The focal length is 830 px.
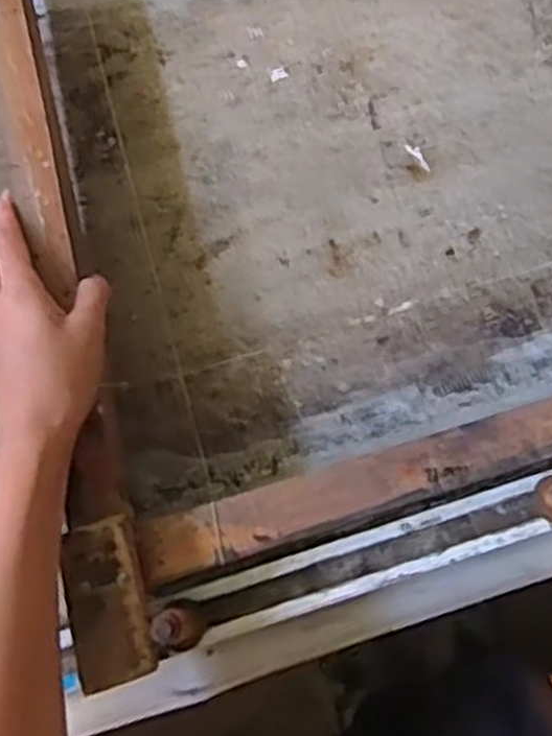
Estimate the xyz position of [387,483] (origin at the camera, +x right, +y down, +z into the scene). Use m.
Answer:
(0.055, 0.053, 0.413)

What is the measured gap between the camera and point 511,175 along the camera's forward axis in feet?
1.649

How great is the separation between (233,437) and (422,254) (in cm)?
15.5

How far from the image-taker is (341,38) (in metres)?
0.538

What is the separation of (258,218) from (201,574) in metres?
0.210

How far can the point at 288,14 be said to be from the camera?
54.7 centimetres

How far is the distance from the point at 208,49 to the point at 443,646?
906 millimetres

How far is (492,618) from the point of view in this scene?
1336mm

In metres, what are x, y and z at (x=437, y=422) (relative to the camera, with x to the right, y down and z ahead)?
(0.091, 0.028, 0.472)

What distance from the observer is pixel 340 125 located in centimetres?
52.2

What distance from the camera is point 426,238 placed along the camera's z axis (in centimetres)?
49.7

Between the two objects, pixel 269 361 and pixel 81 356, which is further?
pixel 269 361

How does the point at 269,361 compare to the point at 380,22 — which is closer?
the point at 269,361

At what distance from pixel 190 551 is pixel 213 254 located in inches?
7.00

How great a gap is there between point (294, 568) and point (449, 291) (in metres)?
0.180

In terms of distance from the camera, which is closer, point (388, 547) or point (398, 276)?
point (388, 547)

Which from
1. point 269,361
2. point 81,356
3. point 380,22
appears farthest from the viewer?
point 380,22

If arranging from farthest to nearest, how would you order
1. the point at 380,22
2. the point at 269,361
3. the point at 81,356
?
the point at 380,22 > the point at 269,361 > the point at 81,356

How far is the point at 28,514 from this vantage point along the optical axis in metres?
0.377

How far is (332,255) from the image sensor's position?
1.640 ft

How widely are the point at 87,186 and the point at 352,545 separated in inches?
10.68

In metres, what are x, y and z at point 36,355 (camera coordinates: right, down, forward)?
(-0.112, -0.009, 0.407)

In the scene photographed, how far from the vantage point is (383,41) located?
0.535 metres
